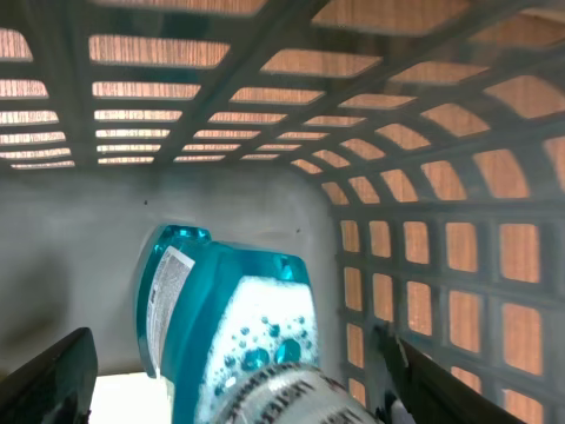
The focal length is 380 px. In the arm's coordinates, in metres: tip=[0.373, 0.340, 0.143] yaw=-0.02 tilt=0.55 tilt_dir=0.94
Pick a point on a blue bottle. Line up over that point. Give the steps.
Blue bottle: pixel (245, 293)
Spot straight below the gripper: (229, 348)
Error right in the picture ≈ 0.004 m
Error up in the picture ≈ 0.013 m
Picture right, in the arm's axes = (cos(yaw), sin(yaw)) = (cos(-0.02), sin(-0.02)) = (1.000, -0.020)
Picture up, in the arm's axes = (-sin(yaw), cos(yaw)) = (0.020, 1.000)
Move = error right * picture right + error up * picture up = 0.004 * (1.000, -0.020) + 0.013 * (0.020, 1.000) = (0.004, 0.013) m
Target = tip + move = (0.373, 0.340) + (0.004, 0.013) = (0.377, 0.353) m
Distance to move = sqrt(0.004^2 + 0.013^2) = 0.014 m
Lined up before moving (within 0.02 m)? 0.014 < 0.02, so yes
